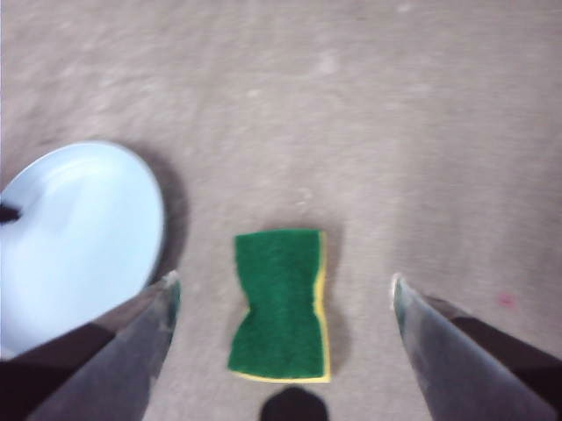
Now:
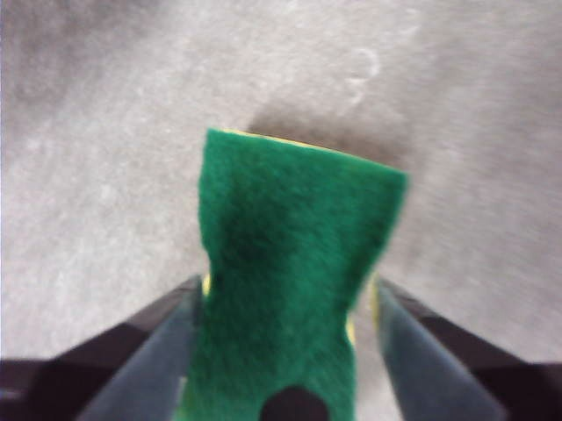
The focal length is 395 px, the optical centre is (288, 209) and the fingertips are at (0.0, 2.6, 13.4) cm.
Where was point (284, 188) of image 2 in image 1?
[267, 249]
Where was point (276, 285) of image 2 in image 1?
[275, 295]
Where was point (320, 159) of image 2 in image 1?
[280, 233]
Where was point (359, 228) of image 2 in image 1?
[304, 259]
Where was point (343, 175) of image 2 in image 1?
[291, 237]
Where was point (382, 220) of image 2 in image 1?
[314, 250]
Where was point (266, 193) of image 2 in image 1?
[260, 252]
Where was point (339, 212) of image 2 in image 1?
[293, 254]
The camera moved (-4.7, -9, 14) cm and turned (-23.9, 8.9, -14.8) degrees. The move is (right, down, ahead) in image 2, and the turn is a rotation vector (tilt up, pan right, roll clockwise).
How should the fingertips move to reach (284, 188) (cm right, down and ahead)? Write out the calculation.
Match in image 1: (267, 249)
Lens distortion: small
Corrected for the turn = (267, 249) rotated by (23.9, -8.9, 14.8) degrees = (214, 64)
Disparity in y = 64 − 188 = -124 px
Pixels from centre = 64 − 209 = -145 px
Depth = (focal length × move down − pixels from centre × move ahead) ÷ disparity = (395 × (-9) − (-145) × 14) ÷ (-124) = (-3555 − (-2030)) ÷ (-124) = -1525 ÷ (-124) = 12.3 cm
Right of the camera = (x − centre x) × depth ÷ focal length = (284 − 288) × 12.3 ÷ 395 = -0.1 cm
Down from the camera = (y − centre y) × depth ÷ focal length = (188 − 209) × 12.3 ÷ 395 = -0.7 cm
From the fingertips = (right, down, depth) − fingertips = (-0.1, -0.7, 12.3) − (0.0, 2.6, 13.4) = (-0.1, -3.3, -1.1) cm
Is that point where the fingertips would close? no
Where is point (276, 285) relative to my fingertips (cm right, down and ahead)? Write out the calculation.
Match in image 1: (275, 295)
Lens distortion: small
Corrected for the turn = (275, 295) rotated by (23.9, -8.9, 14.8) degrees = (212, 115)
Disparity in y = 115 − 285 = -170 px
Pixels from centre = 115 − 209 = -94 px
Depth = (focal length × move down − pixels from centre × move ahead) ÷ disparity = (395 × (-9) − (-94) × 14) ÷ (-170) = (-3555 − (-1316)) ÷ (-170) = -2239 ÷ (-170) = 13.2 cm
Right of the camera = (x − centre x) × depth ÷ focal length = (276 − 288) × 13.2 ÷ 395 = -0.4 cm
Down from the camera = (y − centre y) × depth ÷ focal length = (285 − 209) × 13.2 ÷ 395 = 2.5 cm
From the fingertips = (right, down, depth) − fingertips = (-0.4, 2.5, 13.2) − (0.0, 2.6, 13.4) = (-0.4, -0.1, -0.2) cm
Is that point where the fingertips would close? yes
